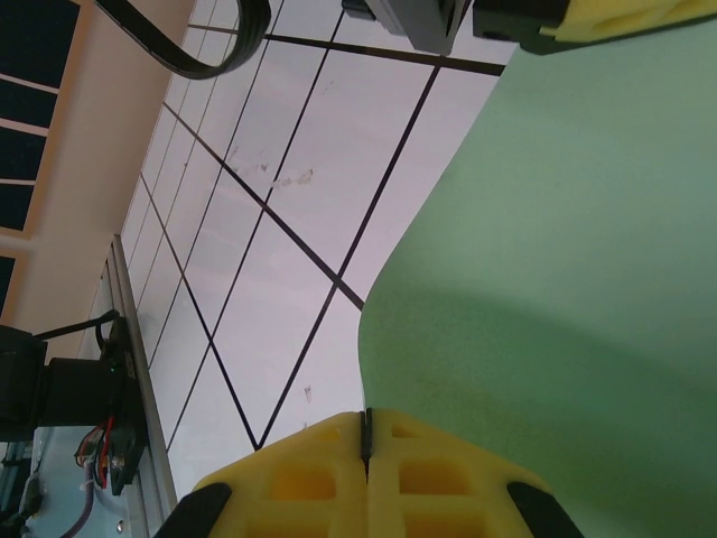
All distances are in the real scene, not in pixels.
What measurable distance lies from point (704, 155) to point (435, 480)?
90 mm

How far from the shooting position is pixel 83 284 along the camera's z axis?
2.225 ft

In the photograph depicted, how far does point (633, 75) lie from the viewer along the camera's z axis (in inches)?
4.38

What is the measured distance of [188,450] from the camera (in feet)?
0.968

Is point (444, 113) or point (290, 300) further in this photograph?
point (290, 300)

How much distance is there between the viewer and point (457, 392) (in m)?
0.130

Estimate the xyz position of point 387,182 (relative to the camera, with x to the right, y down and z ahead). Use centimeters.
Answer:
(1.2, -3.8, 18.6)

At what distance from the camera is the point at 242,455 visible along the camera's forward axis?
9.34 inches

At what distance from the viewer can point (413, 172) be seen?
0.174 m

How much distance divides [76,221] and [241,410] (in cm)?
53.2

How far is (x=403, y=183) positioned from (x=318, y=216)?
60mm

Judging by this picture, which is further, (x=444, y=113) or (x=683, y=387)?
(x=444, y=113)

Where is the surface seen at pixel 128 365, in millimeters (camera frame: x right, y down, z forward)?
(-228, 92, 437)

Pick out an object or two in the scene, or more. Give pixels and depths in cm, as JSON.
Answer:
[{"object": "curved paper", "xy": [560, 246], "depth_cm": 11.6}]

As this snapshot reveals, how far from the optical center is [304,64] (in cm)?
27.0

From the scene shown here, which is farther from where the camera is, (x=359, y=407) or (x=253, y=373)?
(x=253, y=373)

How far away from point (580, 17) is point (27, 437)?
0.471 m

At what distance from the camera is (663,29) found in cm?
10.7
